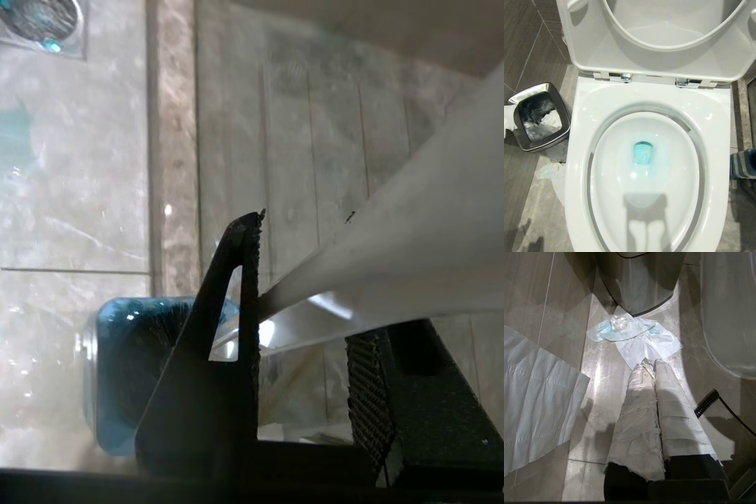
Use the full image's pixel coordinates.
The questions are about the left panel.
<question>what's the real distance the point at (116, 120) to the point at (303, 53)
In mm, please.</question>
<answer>Close to 262 mm.</answer>
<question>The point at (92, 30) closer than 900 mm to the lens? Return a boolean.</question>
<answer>True</answer>
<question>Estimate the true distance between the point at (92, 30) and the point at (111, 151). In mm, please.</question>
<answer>About 142 mm, straight-line.</answer>
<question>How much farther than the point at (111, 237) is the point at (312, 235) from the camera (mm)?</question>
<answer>75 mm more distance.</answer>
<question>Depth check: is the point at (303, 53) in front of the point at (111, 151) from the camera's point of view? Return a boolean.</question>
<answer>False</answer>
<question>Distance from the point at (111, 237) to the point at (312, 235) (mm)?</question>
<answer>That's roughly 229 mm.</answer>
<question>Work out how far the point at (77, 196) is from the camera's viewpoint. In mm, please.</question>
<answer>Estimated at 461 mm.</answer>
